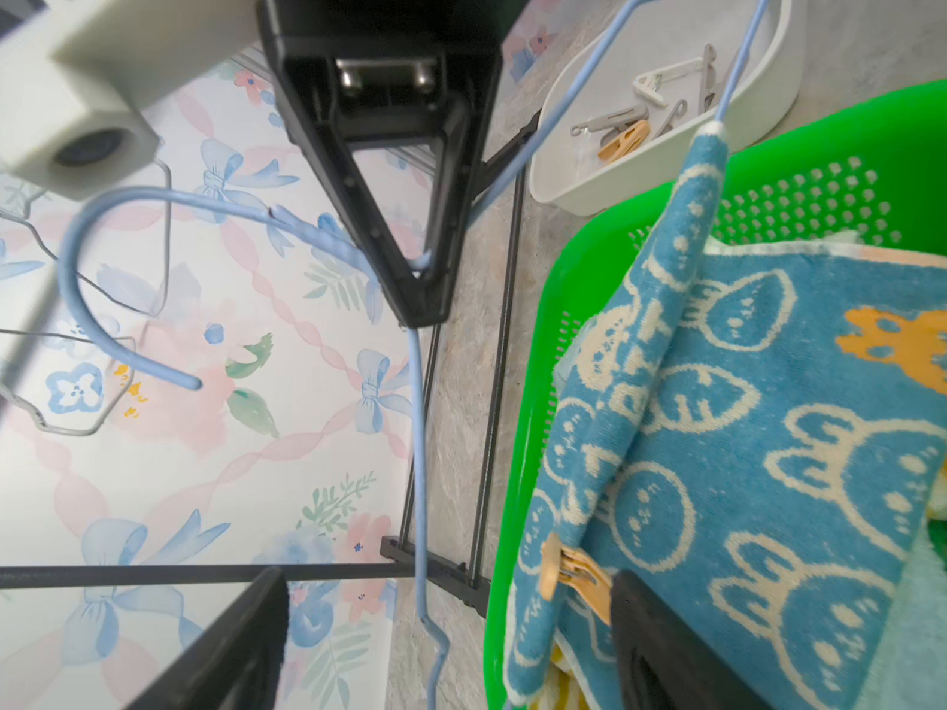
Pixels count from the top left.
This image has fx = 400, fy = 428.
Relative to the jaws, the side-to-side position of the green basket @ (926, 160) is 21.5 cm right.
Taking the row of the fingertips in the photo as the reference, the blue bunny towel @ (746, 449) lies above it.
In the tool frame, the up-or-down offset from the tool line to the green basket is 8.0 cm up.
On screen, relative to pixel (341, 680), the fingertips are higher.
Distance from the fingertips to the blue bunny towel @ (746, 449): 16.1 cm.
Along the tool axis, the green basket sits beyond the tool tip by 14.0 cm.
